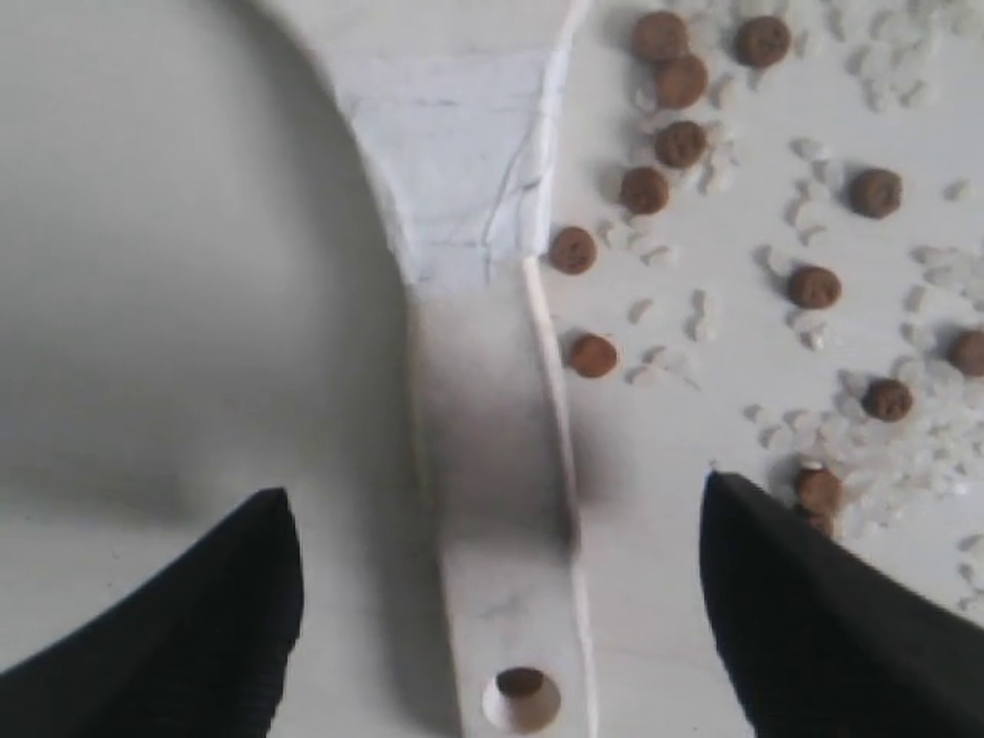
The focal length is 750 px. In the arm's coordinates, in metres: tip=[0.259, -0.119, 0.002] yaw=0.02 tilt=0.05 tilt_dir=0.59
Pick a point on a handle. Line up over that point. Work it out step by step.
Handle: at (491, 415)
Spot straight below the gripper: (498, 522)
Offset right in the picture ~ -0.001 m
Offset up in the picture ~ 0.018 m
Picture right, in the arm's axes = (cos(yaw), sin(yaw)) = (cos(0.02), sin(0.02)) = (1.000, 0.020)
Picture up, in the arm's axes = (-sin(yaw), cos(yaw)) = (-0.020, 1.000)
Move = offset right * picture right + offset up * picture up = -0.001 * (1.000, 0.020) + 0.018 * (-0.020, 1.000) = (-0.001, 0.018) m
Target = tip + move = (0.259, -0.119) + (-0.001, 0.018) = (0.258, -0.101) m
Length of the move = sqrt((-0.001)**2 + 0.018**2) = 0.018 m
Already lined up (within 0.02 m)? 0.018 < 0.02, so yes
